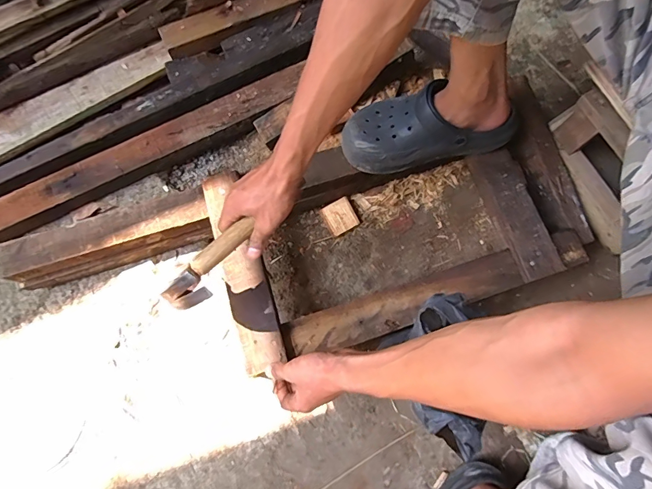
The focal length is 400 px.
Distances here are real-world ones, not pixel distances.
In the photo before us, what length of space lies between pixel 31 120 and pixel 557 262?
0.972 metres

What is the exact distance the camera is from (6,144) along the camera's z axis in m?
0.765

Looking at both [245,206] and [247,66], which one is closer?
[245,206]

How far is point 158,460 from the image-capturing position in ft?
2.104

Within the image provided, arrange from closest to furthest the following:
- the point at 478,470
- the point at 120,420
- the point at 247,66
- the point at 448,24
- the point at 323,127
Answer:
the point at 323,127 < the point at 448,24 < the point at 478,470 < the point at 120,420 < the point at 247,66

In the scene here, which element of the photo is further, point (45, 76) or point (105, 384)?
point (45, 76)

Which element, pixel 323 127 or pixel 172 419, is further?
pixel 172 419

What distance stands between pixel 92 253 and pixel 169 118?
281mm

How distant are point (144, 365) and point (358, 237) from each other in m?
0.424

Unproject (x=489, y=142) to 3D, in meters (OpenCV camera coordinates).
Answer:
(0.257, -0.161, 0.614)

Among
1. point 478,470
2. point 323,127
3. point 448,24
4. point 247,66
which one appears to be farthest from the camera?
point 247,66

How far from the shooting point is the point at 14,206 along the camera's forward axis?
0.721 m

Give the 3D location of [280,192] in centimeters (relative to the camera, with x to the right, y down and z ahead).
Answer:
(-5.0, -5.8, 44.7)

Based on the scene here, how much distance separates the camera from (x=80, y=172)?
0.737 m

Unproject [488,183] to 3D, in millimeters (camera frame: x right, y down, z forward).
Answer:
(262, -98, 633)

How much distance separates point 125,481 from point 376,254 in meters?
0.536

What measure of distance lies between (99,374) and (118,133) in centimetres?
42.0

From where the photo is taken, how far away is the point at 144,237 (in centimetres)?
66.4

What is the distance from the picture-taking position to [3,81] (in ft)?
2.559

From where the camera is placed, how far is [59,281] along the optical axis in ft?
2.321

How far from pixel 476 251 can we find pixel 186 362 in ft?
1.779

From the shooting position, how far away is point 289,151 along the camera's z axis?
418 millimetres

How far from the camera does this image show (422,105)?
590 millimetres
